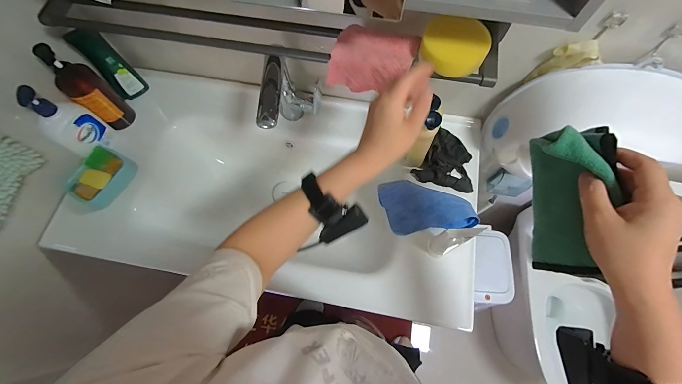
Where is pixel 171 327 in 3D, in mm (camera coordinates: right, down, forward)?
(-129, 103, 226)

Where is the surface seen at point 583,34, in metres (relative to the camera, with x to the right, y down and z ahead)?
(0.391, -0.253, 0.478)

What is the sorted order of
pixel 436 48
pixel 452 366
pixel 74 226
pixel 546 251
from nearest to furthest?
pixel 546 251, pixel 436 48, pixel 74 226, pixel 452 366

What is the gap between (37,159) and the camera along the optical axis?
562 mm

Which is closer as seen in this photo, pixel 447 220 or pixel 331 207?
pixel 331 207

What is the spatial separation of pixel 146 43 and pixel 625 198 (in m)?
0.983

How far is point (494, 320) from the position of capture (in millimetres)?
1362

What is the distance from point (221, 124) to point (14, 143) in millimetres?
374

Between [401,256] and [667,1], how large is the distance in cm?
55.6

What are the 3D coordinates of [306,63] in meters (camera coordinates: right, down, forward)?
(-0.079, -0.295, 0.681)

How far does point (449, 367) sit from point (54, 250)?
159.1 cm

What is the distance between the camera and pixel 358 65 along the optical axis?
0.469 meters

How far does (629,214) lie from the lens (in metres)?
0.269

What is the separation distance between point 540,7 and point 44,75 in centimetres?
87.4

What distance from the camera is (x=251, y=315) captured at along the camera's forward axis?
314 millimetres

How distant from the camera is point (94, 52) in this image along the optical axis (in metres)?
0.644

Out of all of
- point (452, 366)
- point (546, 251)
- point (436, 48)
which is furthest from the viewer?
point (452, 366)

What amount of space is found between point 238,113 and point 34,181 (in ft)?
1.395

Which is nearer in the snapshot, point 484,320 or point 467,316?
point 467,316

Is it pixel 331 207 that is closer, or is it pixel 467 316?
pixel 331 207

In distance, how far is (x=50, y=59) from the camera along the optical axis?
1.833 feet

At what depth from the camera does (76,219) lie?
651 millimetres

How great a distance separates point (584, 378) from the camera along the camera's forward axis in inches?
12.17
